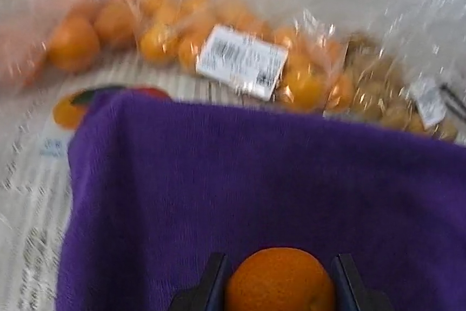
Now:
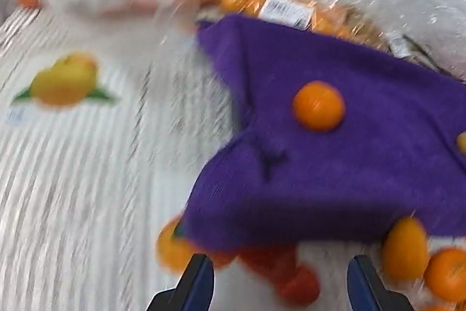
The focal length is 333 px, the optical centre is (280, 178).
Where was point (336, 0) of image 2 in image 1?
[329, 30]
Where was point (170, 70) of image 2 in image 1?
[22, 225]
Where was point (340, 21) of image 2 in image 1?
[336, 66]
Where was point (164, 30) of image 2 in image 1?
[34, 123]
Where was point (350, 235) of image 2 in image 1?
out of view
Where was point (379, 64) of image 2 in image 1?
[396, 155]
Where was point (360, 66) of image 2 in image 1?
[363, 162]
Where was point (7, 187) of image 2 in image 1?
out of view
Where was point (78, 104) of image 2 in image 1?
out of view
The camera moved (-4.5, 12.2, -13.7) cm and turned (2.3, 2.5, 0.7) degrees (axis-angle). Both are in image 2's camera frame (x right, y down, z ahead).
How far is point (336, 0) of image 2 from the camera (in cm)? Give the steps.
Match in image 1: (329, 30)
Lens distortion: too large to triangulate
Estimated depth ~ 39.0 cm
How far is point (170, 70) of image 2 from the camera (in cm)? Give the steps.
Match in image 1: (22, 225)
Lens distortion: too large to triangulate
Estimated depth ~ 26.2 cm
